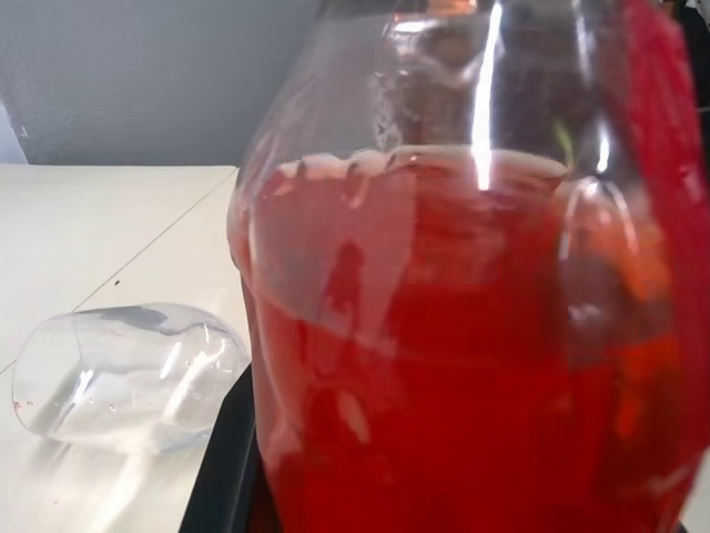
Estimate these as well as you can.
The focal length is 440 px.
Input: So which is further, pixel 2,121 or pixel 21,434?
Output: Pixel 2,121.
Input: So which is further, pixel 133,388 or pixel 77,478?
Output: Pixel 133,388.
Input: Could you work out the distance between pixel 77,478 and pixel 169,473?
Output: 4.3 centimeters.
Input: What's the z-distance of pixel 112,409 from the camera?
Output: 22.5 centimeters.
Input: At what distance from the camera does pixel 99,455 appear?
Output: 20.6 centimeters.
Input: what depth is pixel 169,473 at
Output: 19.8 centimeters.
